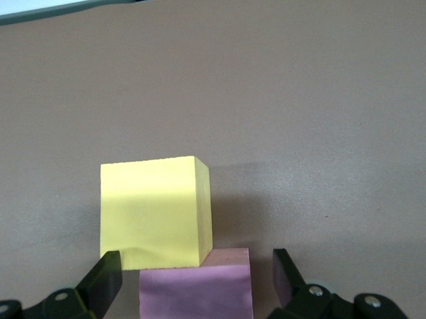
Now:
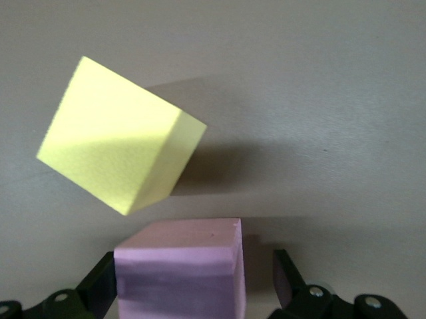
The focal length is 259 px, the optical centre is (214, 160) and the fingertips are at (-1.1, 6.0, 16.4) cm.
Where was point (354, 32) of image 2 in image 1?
[342, 119]
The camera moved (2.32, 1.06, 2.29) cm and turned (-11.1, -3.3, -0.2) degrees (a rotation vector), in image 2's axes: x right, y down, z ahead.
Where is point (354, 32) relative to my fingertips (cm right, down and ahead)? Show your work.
Same point in image 1: (342, 119)
Lens distortion: small
Corrected for the turn = (342, 119) rotated by (11.1, 3.3, 0.2) degrees = (369, 63)
Parallax in y = 63 − 32 = 31 px
Pixels from centre = 63 − 160 = -97 px
Depth = (focal length × move down − pixels from centre × move ahead) / parallax = (259 × 1.06 − (-97) × 2.29) / 31 = (274.54 − (-222.13)) / 31 = 496.67 / 31 = 16.0 cm
Right of the camera ≈ 8.8 cm
Down from the camera ≈ -8.0 cm
Offset = (right, down, depth) − fingertips = (8.8, -8.0, 16.0) − (-1.1, 6.0, 16.4) = (9.9, -14.0, -0.4) cm
Between the fingers? no
